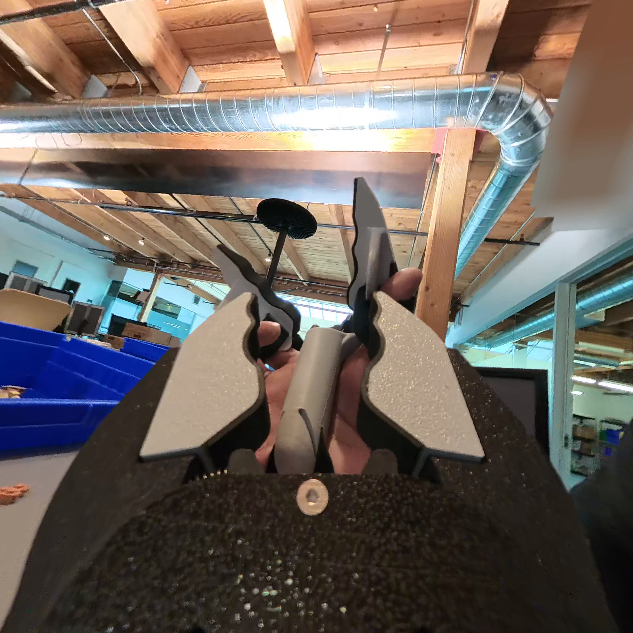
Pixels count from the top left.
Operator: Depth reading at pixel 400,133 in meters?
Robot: 2.04 m
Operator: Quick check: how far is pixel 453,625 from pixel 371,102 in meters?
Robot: 2.15 m
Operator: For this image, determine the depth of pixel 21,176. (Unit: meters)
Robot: 3.45 m
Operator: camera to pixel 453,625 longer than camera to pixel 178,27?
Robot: no
